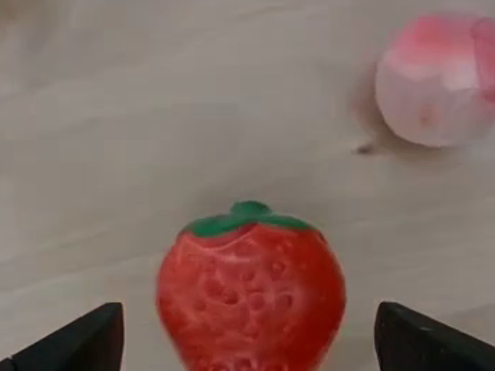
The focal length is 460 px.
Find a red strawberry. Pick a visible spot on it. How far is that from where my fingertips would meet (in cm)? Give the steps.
Where the fingertips would meet: pixel (239, 319), depth ≈ 11.0 cm
Red strawberry: pixel (250, 312), depth ≈ 9.0 cm
Forward = object depth − fingertip depth = 9.0 − 11.0 = -2.0 cm
Right of the fingertips ≈ 0.0 cm
Down from the fingertips ≈ -0.5 cm
Distance = √(forward² + right² + down²) = √((-2.0)² + 0.0² + (-0.5)²) = 2.1 cm
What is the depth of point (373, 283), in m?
0.127
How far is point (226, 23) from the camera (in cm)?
12.8
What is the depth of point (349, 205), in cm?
12.7
